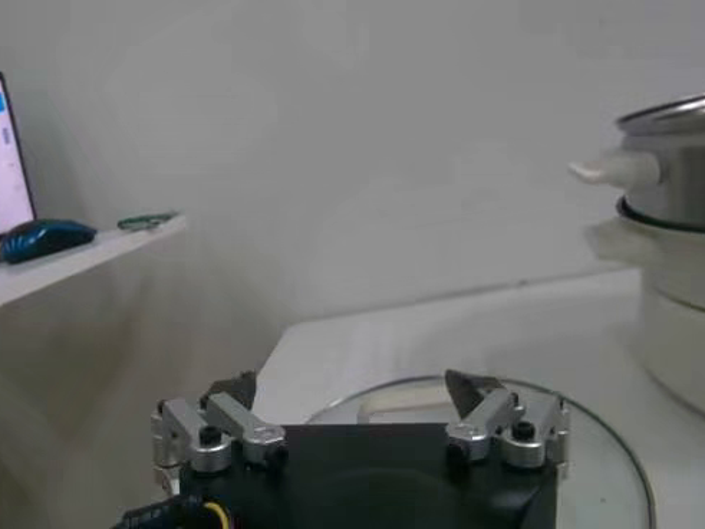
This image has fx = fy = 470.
Question: does point column 201, row 157 sit further than 400 millimeters away from the lens
Answer: yep

Question: Could you estimate how far point column 540, row 342 is from the camera? No need to be exact.
Answer: Its depth is about 521 millimeters.

Question: Estimate how far point column 434, row 338 lies from point column 346, row 75 in the physical scene. No need to be exact.
Answer: Approximately 377 millimeters.

Question: Need the farther of point column 300, row 230 and point column 434, row 338 from the camera.
Answer: Farther: point column 300, row 230

Question: Point column 175, row 114: more than 400 millimeters from the lens or not?
Answer: yep

